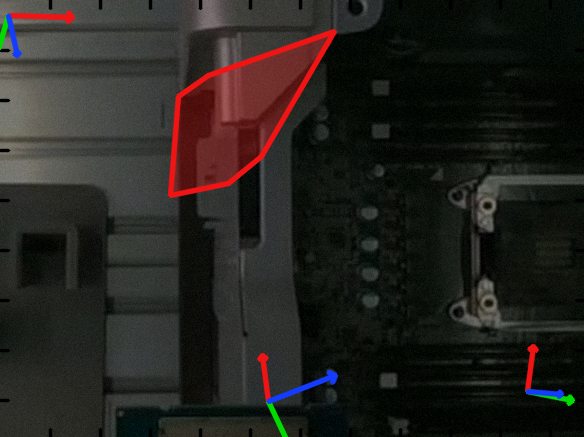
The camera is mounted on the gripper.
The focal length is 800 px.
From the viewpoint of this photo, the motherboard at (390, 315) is 39.2 centimetres away.
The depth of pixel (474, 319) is 39.8 centimetres.
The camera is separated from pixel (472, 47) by 38.5 centimetres.
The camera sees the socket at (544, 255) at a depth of 40.2 centimetres.
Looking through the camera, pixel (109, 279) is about 38.9 centimetres away.
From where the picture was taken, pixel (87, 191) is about 38.4 centimetres away.
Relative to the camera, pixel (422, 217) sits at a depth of 38.9 centimetres.
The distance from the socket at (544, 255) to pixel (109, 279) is 21.2 centimetres.
